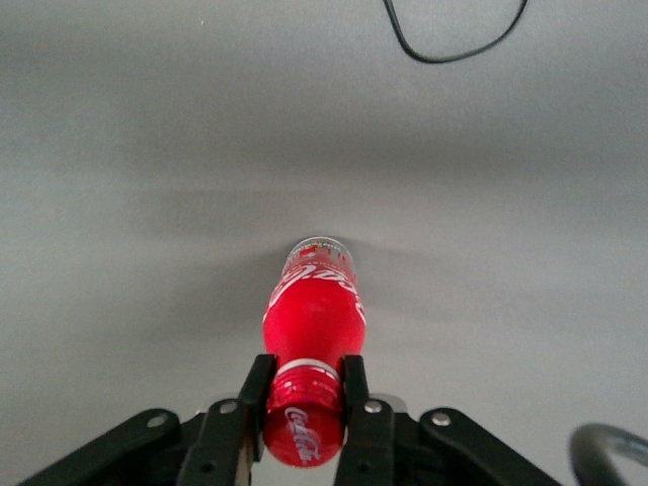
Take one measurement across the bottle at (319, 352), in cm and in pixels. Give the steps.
Real span ≈ 3.8 cm
Edge pixels: (268, 352), (358, 352)
Span in the image = 358 - 268 = 90 px
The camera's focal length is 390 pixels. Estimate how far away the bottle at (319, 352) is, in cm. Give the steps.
Depth = focal length * real span / span in the image = 390 * 3.8 / 90 = 16.5 cm
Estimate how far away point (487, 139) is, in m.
0.28
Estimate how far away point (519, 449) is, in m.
0.34
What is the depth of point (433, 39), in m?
0.27
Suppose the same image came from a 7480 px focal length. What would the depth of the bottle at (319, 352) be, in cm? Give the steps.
Depth = focal length * real span / span in the image = 7480 * 3.8 / 90 = 315.8 cm
